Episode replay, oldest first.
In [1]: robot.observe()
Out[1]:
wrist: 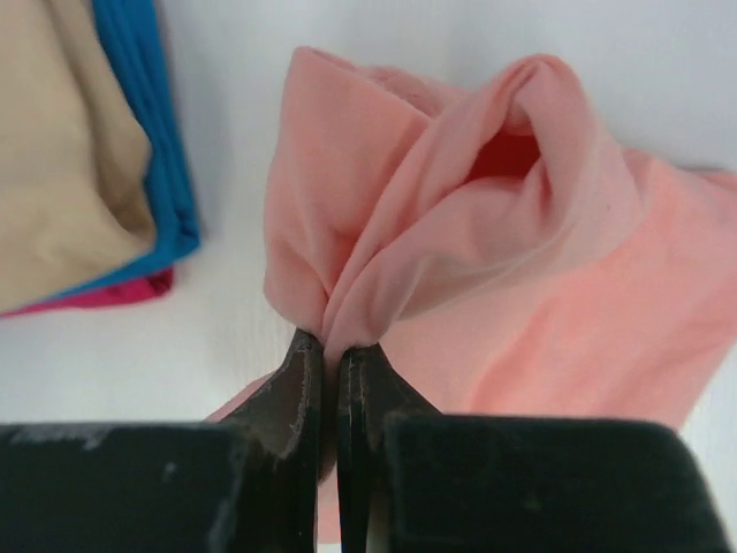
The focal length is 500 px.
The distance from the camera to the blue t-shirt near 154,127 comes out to 25.6 cm.
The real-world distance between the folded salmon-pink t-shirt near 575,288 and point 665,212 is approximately 5.1 cm.
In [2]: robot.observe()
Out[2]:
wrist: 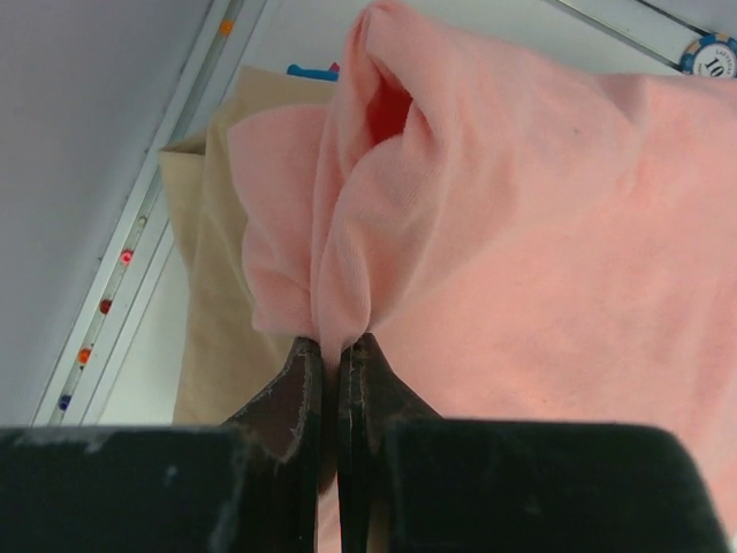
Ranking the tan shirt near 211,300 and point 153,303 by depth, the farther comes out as point 153,303.
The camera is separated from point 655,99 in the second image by 19.2 cm.
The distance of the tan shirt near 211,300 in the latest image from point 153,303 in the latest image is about 8.7 cm.
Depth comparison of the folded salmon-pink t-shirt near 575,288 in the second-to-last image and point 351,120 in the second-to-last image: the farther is the folded salmon-pink t-shirt near 575,288 in the second-to-last image.
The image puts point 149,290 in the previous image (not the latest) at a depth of 27.3 cm.
